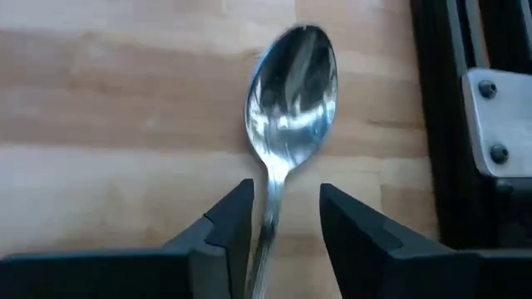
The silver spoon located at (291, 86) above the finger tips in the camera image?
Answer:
Yes.
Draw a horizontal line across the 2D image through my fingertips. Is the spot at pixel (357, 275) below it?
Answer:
Yes.
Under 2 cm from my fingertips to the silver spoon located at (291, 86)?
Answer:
No.
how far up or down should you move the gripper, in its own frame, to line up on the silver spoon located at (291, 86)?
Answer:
4.1 cm up.
